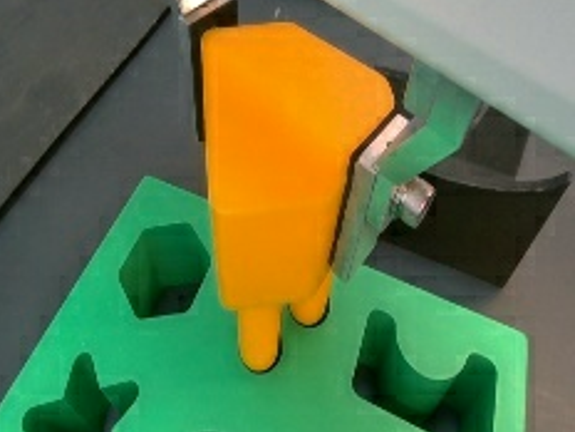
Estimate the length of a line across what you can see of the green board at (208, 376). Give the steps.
Physical size ≈ 24.8 cm
Edge pixels: (21, 376), (524, 376)
Apparent size = 524 - 21 = 503 px
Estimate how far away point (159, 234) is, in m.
0.24
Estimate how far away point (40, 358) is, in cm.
20.2
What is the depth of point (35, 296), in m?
0.28
